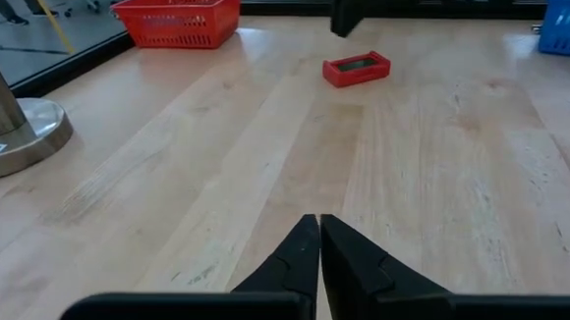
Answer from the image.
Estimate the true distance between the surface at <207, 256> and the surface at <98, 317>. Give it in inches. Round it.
The distance is about 6 in.

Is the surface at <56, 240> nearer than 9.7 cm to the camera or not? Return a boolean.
False

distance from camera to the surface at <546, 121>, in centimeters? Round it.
About 26 cm from the camera.

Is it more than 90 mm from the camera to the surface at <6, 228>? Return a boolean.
True

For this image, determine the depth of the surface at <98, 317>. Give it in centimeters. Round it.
That's 4 cm.

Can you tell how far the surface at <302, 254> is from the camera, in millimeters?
Around 73 mm.

